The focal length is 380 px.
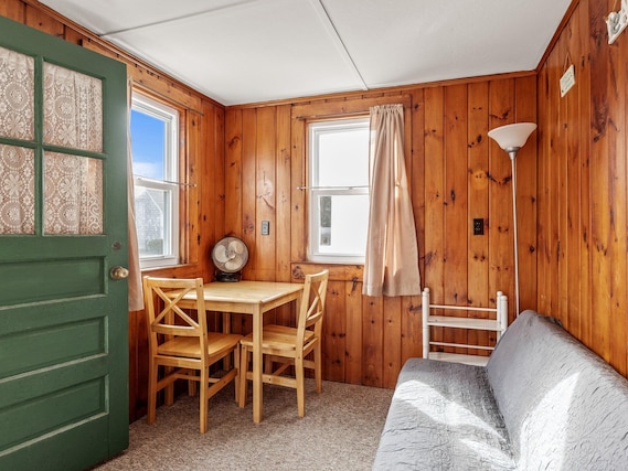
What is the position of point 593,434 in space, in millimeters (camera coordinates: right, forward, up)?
(770, 1036, -548)

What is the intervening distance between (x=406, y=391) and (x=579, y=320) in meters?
0.88

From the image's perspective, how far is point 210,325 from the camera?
319cm

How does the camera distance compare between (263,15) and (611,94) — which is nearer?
(611,94)

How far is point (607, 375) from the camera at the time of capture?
3.87ft

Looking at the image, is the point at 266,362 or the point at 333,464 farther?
the point at 266,362

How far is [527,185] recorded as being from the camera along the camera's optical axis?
256 centimetres

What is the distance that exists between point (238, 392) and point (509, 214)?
87.8 inches

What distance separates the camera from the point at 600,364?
1279mm

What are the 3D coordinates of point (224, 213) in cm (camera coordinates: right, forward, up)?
(-78, 337, 19)

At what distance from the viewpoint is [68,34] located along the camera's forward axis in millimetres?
2063

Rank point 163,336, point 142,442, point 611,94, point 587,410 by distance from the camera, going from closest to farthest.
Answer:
point 587,410 < point 611,94 < point 142,442 < point 163,336

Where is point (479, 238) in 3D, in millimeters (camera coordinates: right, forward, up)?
(1175, 2684, -24)

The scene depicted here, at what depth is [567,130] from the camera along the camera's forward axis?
194 cm

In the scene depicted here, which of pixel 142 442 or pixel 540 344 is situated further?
pixel 142 442

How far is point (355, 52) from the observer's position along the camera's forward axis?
2.33 metres

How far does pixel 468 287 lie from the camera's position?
2.70 meters

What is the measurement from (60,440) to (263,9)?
2238mm

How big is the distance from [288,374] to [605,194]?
8.05 ft

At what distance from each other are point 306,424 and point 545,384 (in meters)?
1.46

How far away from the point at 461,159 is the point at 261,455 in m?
2.27

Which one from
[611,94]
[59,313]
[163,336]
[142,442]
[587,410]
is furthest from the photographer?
[163,336]

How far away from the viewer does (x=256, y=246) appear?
3283 mm
